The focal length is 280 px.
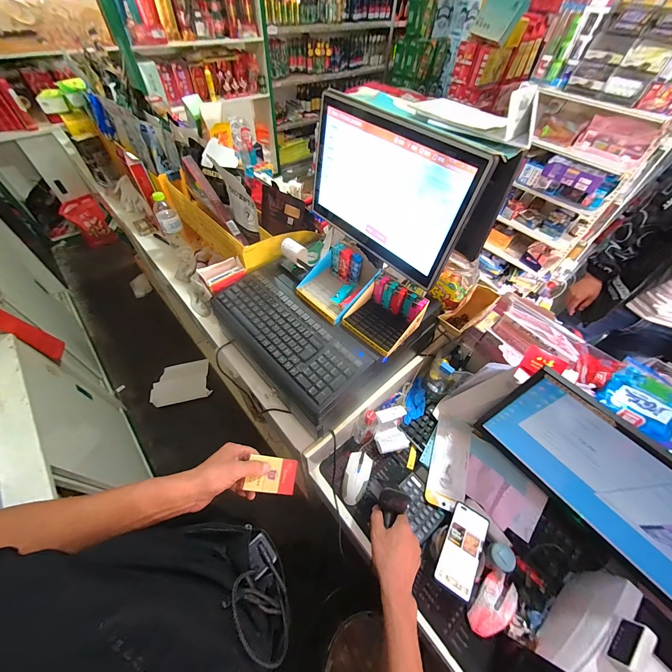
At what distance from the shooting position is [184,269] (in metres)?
0.948

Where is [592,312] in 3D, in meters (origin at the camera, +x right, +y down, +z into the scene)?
(1.006, -0.094, 1.107)

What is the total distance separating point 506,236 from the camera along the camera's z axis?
207.0cm

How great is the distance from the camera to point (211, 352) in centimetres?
181.2

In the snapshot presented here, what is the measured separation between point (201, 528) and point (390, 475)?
461mm

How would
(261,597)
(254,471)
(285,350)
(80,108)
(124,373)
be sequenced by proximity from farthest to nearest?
(124,373)
(80,108)
(285,350)
(254,471)
(261,597)

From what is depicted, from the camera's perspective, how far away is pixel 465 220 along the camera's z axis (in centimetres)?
45.5

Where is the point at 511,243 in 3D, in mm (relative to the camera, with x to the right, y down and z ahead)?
(1327, -700, 2138)

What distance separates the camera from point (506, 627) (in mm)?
571

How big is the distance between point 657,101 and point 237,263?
6.371 ft

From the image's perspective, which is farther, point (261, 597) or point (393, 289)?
point (393, 289)

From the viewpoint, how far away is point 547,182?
167.9 centimetres

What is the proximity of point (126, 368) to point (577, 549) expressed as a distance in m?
2.262

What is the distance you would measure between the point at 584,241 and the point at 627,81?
976 mm

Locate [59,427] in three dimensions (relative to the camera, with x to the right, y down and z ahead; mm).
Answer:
(-1273, 419, 1298)

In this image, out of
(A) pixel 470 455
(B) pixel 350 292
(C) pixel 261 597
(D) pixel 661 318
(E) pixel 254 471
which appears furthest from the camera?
(D) pixel 661 318

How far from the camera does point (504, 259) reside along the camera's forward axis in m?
2.137

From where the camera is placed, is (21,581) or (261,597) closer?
(21,581)

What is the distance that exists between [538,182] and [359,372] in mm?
1935

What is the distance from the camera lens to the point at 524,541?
24.86 inches

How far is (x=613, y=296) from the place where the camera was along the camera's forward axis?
3.462 ft

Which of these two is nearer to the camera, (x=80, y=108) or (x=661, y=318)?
(x=661, y=318)

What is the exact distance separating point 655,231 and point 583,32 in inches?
45.80
